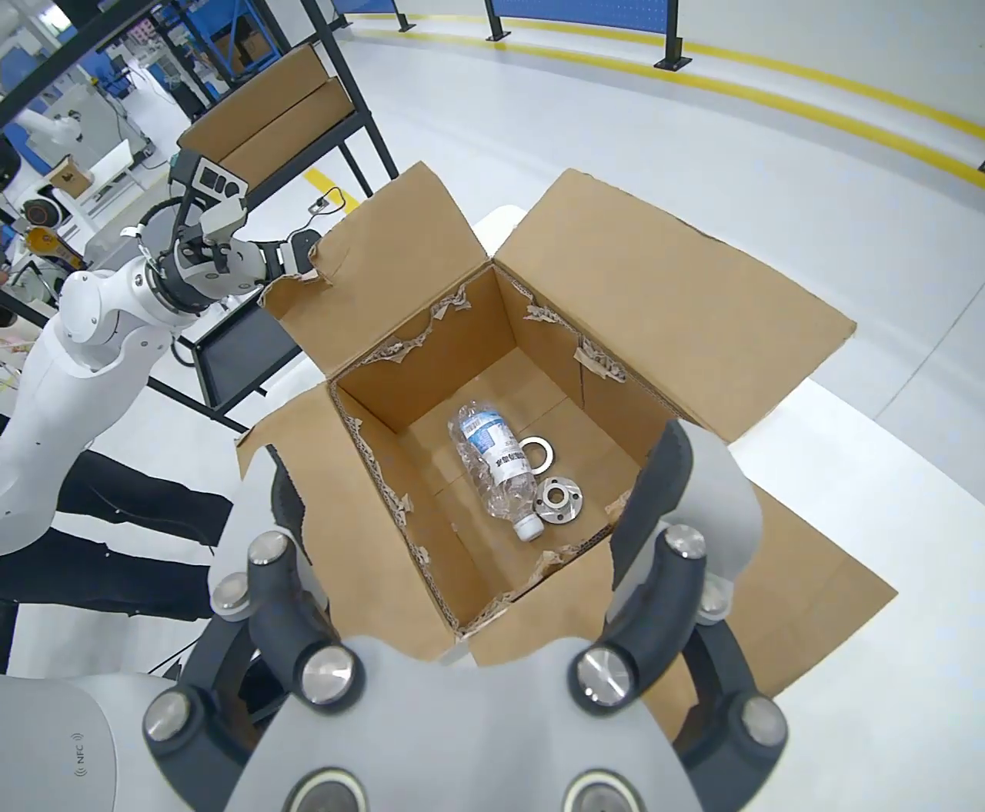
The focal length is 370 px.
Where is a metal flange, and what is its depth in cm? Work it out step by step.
Pixel: (559, 501)
Opposite edges: (537, 496), (581, 506)
Apparent size = √((581 - 537)² + (506 - 496)²) = 45 px
Actual size ≈ 5.2 cm
Distance from the camera = focal length · actual size / apparent size = 370 · 5.2 / 45 = 42.8 cm
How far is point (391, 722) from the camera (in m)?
0.053
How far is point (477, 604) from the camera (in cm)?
34.4
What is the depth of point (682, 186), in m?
1.480
